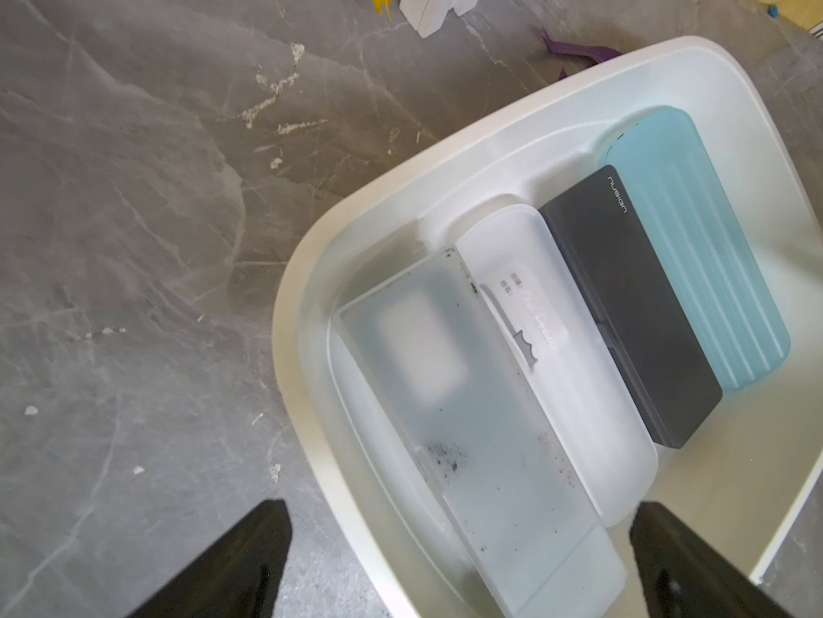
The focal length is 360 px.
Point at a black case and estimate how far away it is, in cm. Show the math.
Location: (590, 218)
Edges: (575, 185), (695, 430)
Size in the image = sqrt((695 - 575)**2 + (430 - 185)**2) = 273 px
True size ~ 19.7 cm
Depth = focal length * true size / size in the image = 360 * 19.7 / 273 = 26.0 cm
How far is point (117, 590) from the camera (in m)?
0.17
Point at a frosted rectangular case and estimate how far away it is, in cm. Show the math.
Location: (431, 351)
Edges: (433, 492), (549, 424)
Size in the image = sqrt((549 - 433)**2 + (492 - 424)**2) = 134 px
True size ~ 7.2 cm
Depth = focal length * true size / size in the image = 360 * 7.2 / 134 = 19.3 cm
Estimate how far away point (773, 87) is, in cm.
41.0
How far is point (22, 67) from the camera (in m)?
0.17
